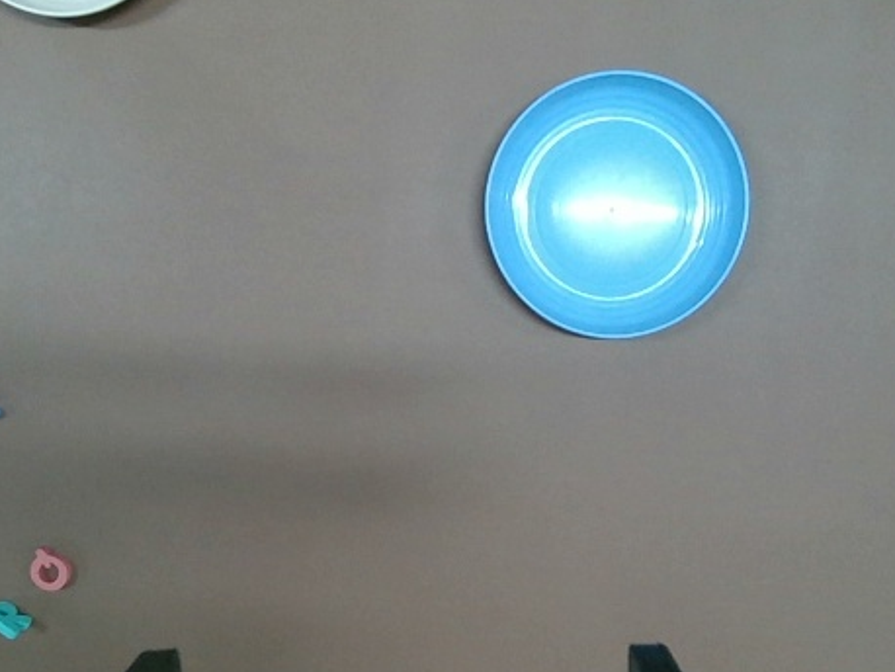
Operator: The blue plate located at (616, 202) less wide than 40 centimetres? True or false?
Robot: True.
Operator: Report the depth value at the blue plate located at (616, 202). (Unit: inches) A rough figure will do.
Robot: 23
